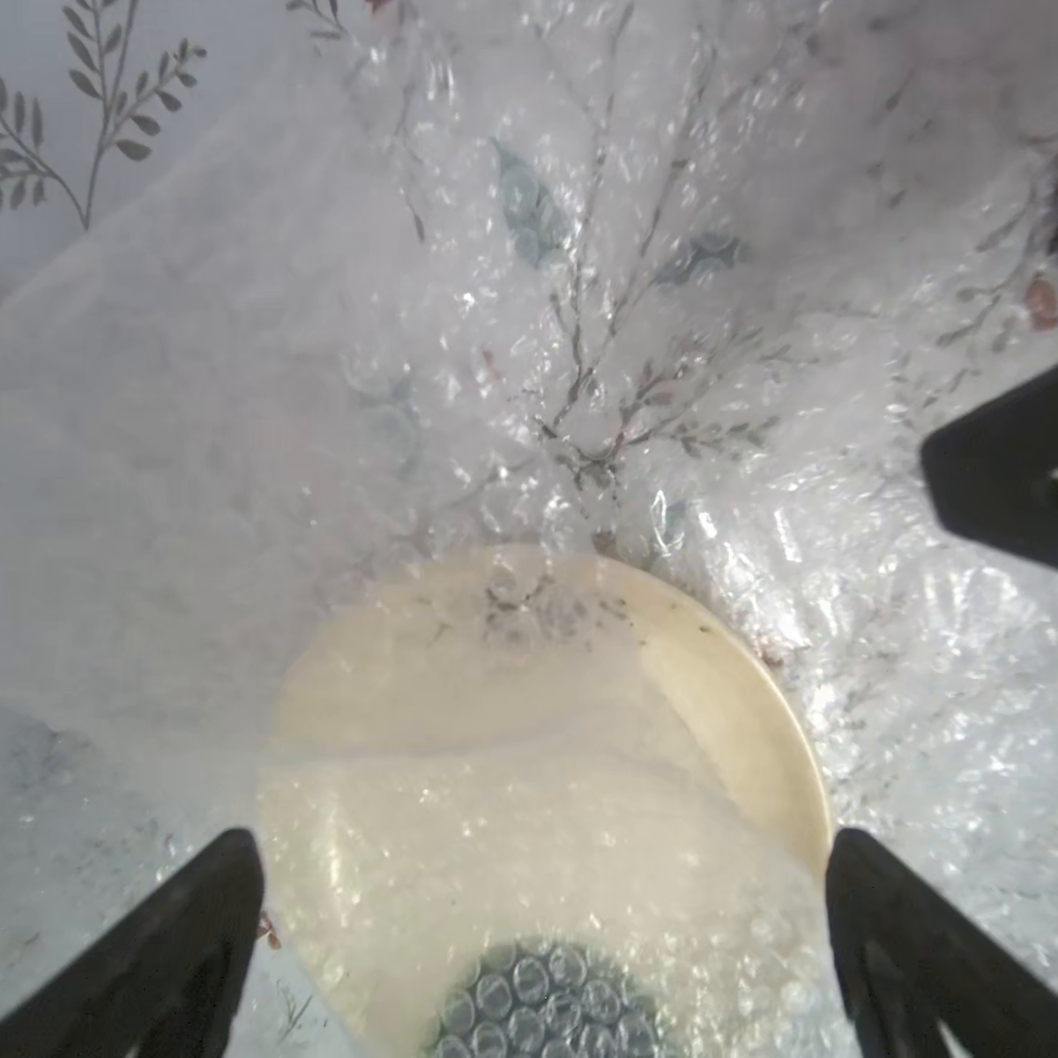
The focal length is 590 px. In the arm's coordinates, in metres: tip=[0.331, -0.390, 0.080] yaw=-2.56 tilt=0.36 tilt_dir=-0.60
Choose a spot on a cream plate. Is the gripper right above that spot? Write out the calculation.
Cream plate: at (555, 696)
Where the gripper would land: (589, 685)
Gap right in the picture ≈ -0.010 m
Gap up in the picture ≈ -0.004 m
Picture right, in the arm's axes = (cos(yaw), sin(yaw)) = (cos(-2.56), sin(-2.56)) = (-0.836, -0.549)
Picture up, in the arm's axes = (-sin(yaw), cos(yaw)) = (0.549, -0.836)
Move = gap right * picture right + gap up * picture up = -0.010 * (-0.836, -0.549) + (-0.004) * (0.549, -0.836) = (0.006, 0.009) m
New position = tip + move = (0.331, -0.390) + (0.006, 0.009) = (0.337, -0.381) m
Distance to move = sqrt(0.006^2 + 0.009^2) = 0.011 m
Lined up (within 0.02 m)? 0.011 < 0.02, so yes
